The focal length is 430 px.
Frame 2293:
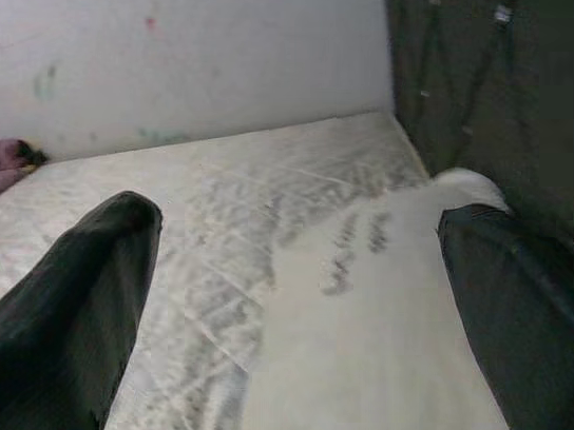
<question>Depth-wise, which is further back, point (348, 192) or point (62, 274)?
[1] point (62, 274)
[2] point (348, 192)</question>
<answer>2</answer>
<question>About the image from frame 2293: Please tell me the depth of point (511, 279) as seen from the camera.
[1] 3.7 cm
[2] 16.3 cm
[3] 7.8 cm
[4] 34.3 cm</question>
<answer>3</answer>
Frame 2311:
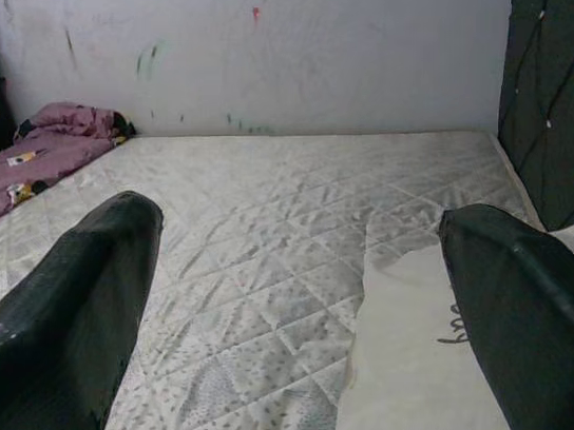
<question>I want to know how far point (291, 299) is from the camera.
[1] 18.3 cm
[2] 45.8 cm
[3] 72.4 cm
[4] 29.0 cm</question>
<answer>3</answer>
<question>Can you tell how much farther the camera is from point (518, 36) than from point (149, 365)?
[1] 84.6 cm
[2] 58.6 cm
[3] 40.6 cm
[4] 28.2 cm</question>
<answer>3</answer>
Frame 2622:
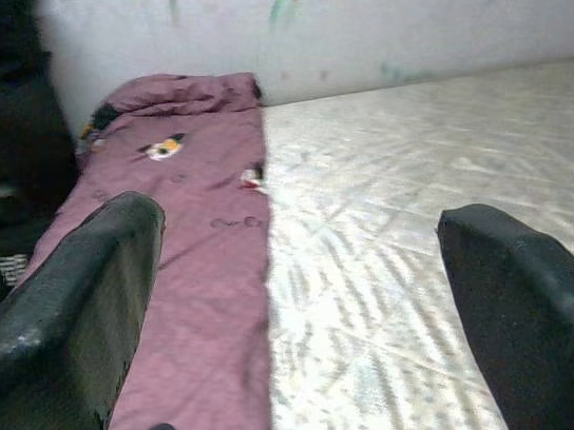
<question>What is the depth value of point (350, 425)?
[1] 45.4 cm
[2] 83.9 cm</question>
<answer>1</answer>
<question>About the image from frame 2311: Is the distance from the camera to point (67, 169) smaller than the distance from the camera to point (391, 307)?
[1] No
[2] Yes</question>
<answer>1</answer>
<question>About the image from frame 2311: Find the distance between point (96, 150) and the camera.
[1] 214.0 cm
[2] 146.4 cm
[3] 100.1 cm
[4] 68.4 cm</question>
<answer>2</answer>
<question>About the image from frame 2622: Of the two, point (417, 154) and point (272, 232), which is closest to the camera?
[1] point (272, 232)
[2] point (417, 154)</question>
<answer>1</answer>
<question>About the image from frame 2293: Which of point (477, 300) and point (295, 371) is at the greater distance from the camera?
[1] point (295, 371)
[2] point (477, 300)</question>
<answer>1</answer>
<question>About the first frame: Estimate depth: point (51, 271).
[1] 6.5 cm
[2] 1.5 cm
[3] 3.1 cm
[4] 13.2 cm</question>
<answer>1</answer>
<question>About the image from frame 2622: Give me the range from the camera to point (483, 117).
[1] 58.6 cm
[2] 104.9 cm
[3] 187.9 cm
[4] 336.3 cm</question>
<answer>2</answer>
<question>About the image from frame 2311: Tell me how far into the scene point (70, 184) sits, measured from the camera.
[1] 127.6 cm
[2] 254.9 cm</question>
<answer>1</answer>
